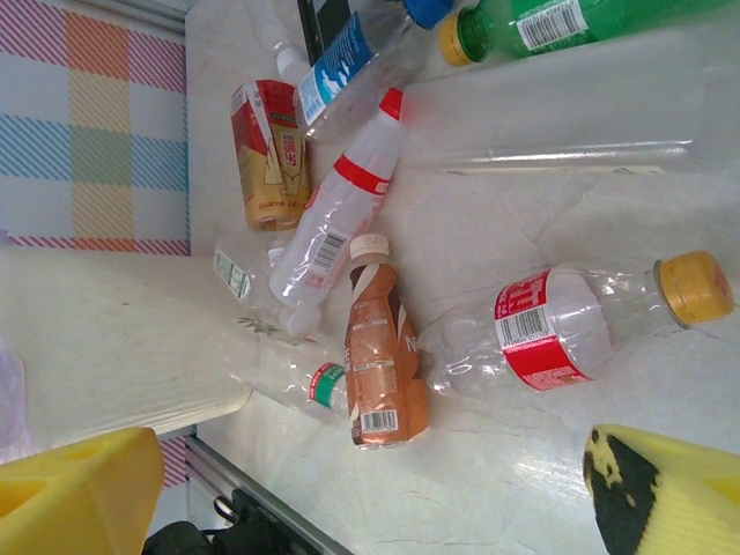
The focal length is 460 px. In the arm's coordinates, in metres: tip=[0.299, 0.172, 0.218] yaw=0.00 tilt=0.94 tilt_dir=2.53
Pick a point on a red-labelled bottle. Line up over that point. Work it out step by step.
Red-labelled bottle: at (555, 330)
Going straight down, the gripper lands at: (675, 351)
Offset right in the picture ≈ -0.033 m
Offset up in the picture ≈ 0.013 m
Picture right, in the arm's axes = (cos(yaw), sin(yaw)) = (cos(0.00), sin(0.00)) = (1.000, 0.000)
Picture up, in the arm's axes = (-sin(yaw), cos(yaw)) = (0.000, 1.000)
Move = offset right × picture right + offset up × picture up = -0.033 × (1.000, 0.000) + 0.013 × (0.000, 1.000) = (-0.033, 0.013) m
Target = tip + move = (0.299, 0.172) + (-0.033, 0.013) = (0.266, 0.185) m
Distance to move = √((-0.033)² + 0.013²) = 0.035 m
Already lined up (within 0.02 m)? 0.035 ≥ 0.02, so no
